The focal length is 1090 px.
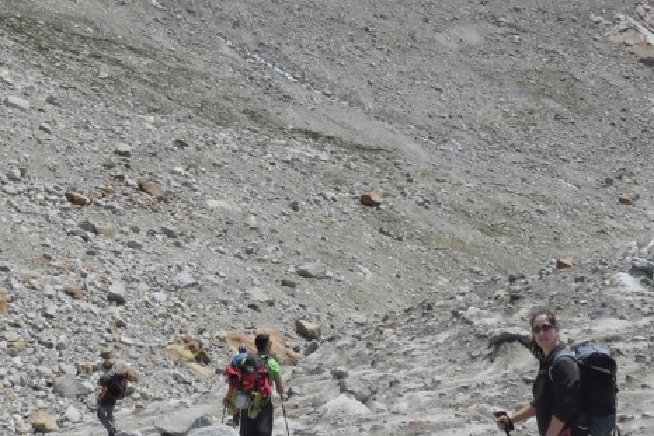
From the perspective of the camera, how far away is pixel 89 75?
117ft

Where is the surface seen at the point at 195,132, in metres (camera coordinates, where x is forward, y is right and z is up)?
(33.45, -3.96, 2.61)

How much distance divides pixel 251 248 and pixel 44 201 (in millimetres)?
4875

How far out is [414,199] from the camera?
112ft

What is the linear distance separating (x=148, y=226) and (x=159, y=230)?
0.94ft

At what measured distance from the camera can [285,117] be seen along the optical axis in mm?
38948

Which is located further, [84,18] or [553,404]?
[84,18]

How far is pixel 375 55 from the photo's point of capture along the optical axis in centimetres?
4903

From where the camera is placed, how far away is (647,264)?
21880 mm

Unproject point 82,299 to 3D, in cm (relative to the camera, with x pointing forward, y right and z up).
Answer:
(2046, -444, -146)

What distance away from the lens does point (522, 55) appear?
52.6 metres

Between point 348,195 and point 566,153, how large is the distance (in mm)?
14828

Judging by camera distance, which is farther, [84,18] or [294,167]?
[84,18]

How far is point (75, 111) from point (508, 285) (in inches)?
573

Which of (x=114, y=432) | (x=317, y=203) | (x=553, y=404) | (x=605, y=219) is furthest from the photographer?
(x=605, y=219)

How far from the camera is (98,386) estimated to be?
16.4 metres

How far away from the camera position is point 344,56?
47954 millimetres

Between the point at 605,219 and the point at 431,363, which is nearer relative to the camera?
the point at 431,363

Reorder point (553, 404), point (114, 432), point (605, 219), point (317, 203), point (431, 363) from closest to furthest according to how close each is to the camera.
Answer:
point (553, 404)
point (114, 432)
point (431, 363)
point (317, 203)
point (605, 219)

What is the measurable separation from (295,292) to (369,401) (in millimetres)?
8408

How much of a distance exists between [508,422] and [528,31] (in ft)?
157

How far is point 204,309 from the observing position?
873 inches

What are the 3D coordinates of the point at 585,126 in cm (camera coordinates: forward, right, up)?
(4700, 1130, 397)
